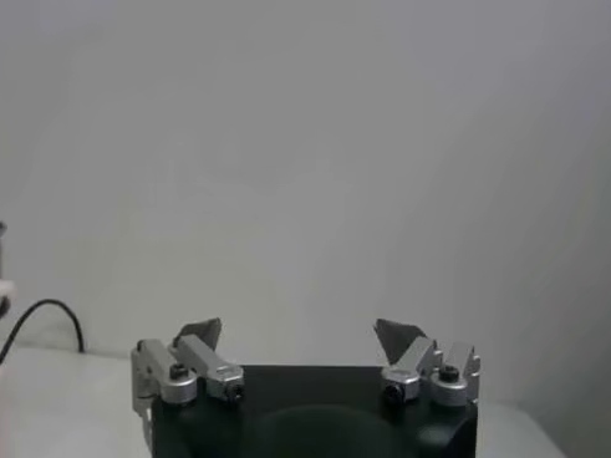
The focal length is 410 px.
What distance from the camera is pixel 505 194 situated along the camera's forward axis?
0.526 metres

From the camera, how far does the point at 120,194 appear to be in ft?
1.869

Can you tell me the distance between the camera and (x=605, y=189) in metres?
0.516

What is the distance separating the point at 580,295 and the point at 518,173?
17.5 cm

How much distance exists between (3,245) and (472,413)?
696 mm

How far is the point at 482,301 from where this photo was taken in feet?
1.785

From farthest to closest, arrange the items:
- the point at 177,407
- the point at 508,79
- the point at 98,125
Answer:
the point at 98,125 > the point at 508,79 > the point at 177,407

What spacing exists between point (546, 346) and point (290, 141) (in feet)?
1.403

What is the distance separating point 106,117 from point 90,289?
0.254 metres

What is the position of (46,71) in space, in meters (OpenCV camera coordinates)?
(-0.377, -0.229, 0.568)

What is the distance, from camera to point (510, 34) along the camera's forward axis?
503mm

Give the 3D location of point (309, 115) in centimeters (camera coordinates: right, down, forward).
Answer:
(0.4, -14.8, 53.3)

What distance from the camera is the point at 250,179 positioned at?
1.800 feet

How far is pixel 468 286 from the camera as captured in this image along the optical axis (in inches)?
21.37

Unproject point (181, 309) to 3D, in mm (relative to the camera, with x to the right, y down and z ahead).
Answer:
(-181, 116, 579)

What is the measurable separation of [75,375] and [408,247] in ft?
1.589

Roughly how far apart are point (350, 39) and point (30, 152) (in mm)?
487

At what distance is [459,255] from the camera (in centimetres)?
53.9

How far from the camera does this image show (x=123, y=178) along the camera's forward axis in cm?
56.7

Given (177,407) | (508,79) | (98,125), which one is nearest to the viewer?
(177,407)

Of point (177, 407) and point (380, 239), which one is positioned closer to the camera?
point (177, 407)

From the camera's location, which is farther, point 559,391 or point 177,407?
point 559,391
